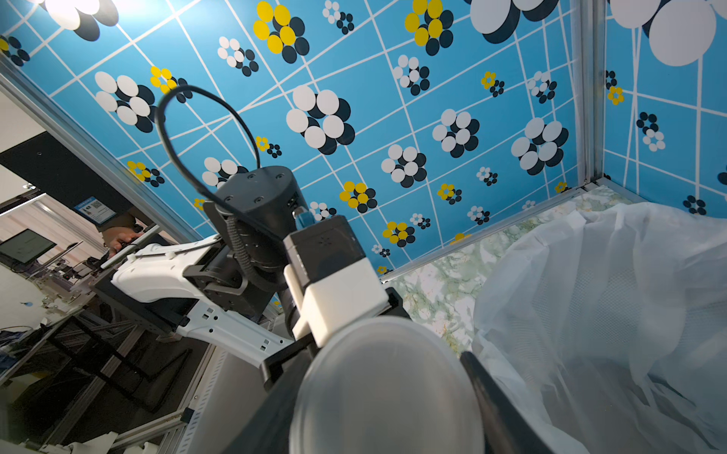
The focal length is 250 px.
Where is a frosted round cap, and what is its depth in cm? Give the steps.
Pixel: (415, 390)
Edge pixels: (301, 384), (471, 384)
Size in the image = 471 - 301 = 170 px
Physical size ≈ 5.1 cm
Depth = focal length · physical size / size in the image = 250 · 5.1 / 170 = 7.5 cm
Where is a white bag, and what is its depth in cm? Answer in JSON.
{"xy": [599, 344], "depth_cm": 34.3}
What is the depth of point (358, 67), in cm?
50.2
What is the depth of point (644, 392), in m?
0.328
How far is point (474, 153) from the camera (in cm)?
61.4
